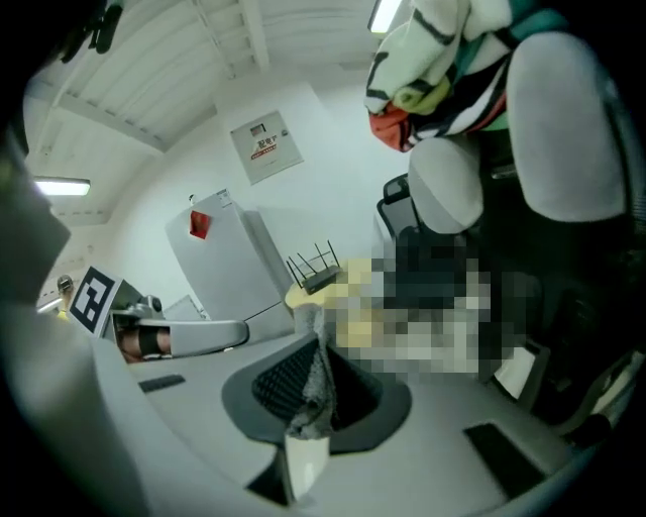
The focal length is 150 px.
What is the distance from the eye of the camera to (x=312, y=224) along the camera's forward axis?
1.288m

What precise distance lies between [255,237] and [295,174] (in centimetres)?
68.6

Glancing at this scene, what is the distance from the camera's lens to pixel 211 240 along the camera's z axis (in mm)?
864

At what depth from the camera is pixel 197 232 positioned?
82.9 cm

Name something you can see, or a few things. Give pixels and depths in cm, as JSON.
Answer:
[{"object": "grey cloth", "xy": [318, 376], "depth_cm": 9.5}]

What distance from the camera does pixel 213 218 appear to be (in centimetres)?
85.7

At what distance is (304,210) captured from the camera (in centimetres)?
126.3

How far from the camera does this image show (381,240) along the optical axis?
1.370 metres

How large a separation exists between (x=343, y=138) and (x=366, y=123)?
1.306ft

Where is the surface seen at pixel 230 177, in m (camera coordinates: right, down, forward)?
(-0.811, -0.691, 1.153)

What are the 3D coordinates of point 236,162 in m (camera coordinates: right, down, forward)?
(-0.760, -0.829, 1.135)

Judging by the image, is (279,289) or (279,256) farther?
(279,256)

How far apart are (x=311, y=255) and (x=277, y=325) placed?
632 mm

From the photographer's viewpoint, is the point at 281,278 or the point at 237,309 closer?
the point at 237,309

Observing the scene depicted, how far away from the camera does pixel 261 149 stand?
1138 millimetres

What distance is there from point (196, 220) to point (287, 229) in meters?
0.693

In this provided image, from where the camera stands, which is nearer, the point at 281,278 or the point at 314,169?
the point at 314,169

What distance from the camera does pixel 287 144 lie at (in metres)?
1.155
